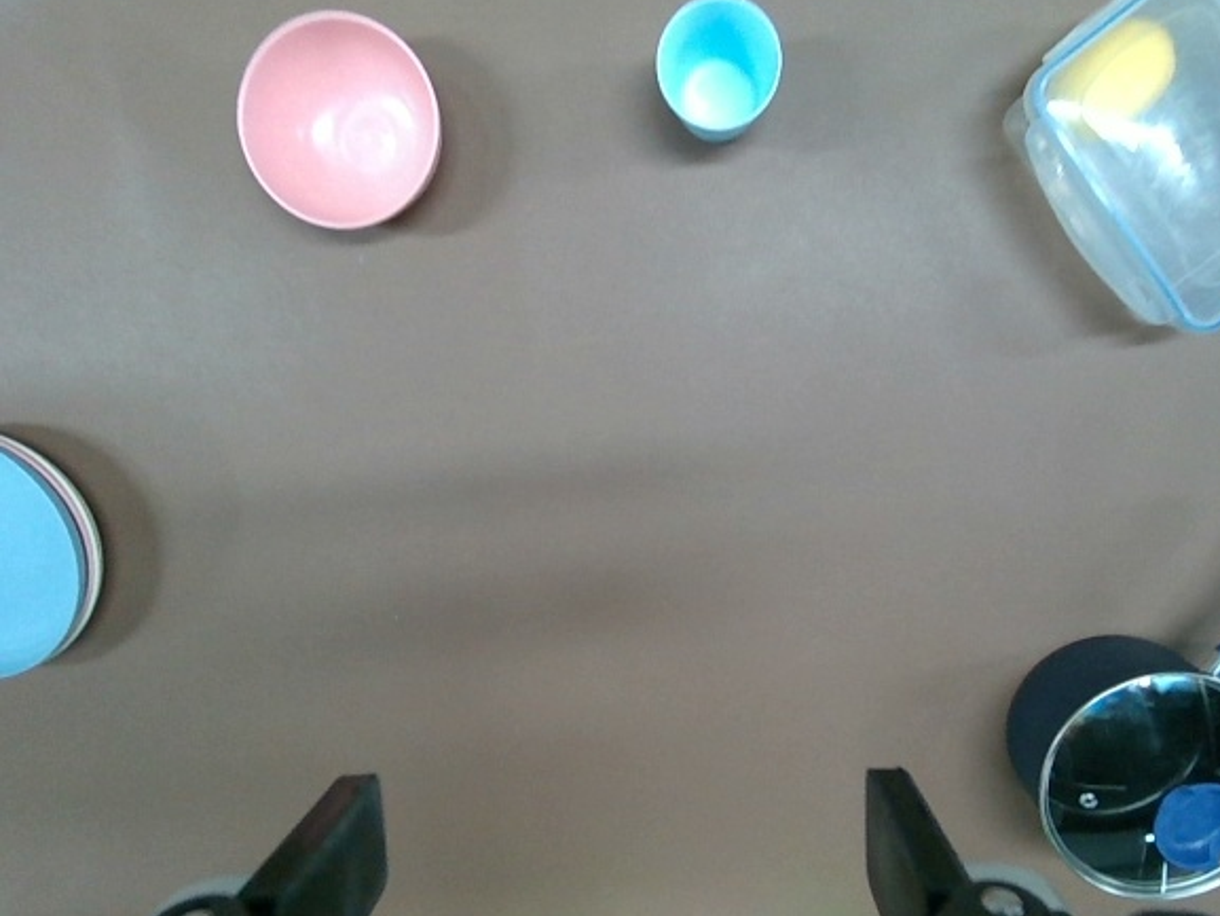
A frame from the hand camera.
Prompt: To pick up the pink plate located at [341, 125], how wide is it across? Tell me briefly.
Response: The span of the pink plate located at [341, 125] from edge to edge is 13.5 centimetres.

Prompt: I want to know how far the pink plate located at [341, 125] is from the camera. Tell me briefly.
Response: The pink plate located at [341, 125] appears at a camera distance of 58.3 centimetres.

